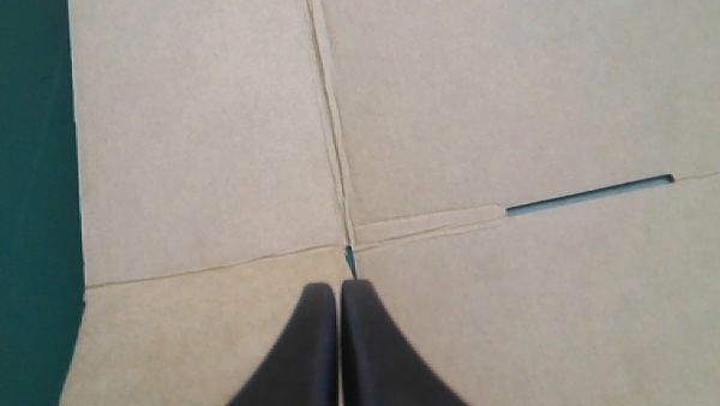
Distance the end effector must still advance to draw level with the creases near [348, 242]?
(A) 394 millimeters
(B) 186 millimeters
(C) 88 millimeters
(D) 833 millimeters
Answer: (C)
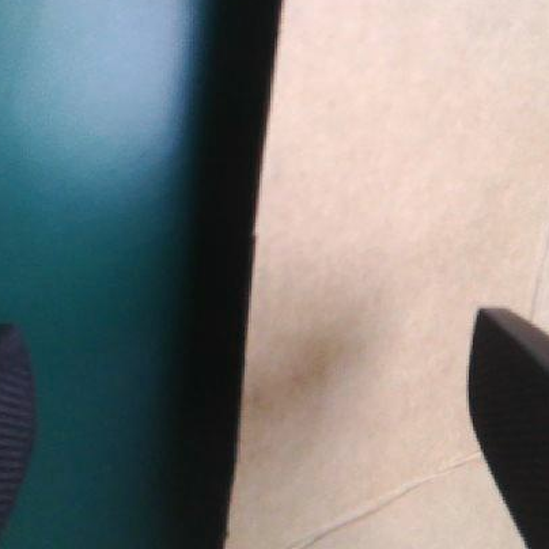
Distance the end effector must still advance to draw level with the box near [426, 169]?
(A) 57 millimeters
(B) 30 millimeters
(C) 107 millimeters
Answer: (B)
